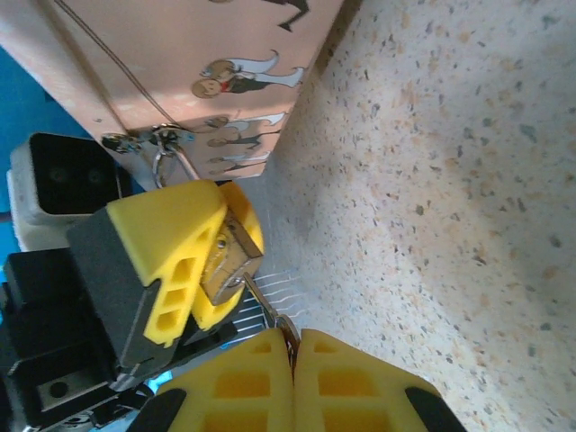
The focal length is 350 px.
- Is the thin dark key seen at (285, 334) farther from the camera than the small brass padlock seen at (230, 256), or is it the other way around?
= small brass padlock
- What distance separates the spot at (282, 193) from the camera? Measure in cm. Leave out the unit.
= 27.6
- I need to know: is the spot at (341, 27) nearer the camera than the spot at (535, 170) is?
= no
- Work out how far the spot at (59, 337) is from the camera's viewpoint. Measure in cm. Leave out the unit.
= 13.7
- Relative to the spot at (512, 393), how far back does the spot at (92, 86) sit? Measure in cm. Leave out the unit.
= 2.0
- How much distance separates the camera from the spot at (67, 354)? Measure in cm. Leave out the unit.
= 13.7
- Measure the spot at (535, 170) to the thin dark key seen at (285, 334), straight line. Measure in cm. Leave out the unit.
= 6.4
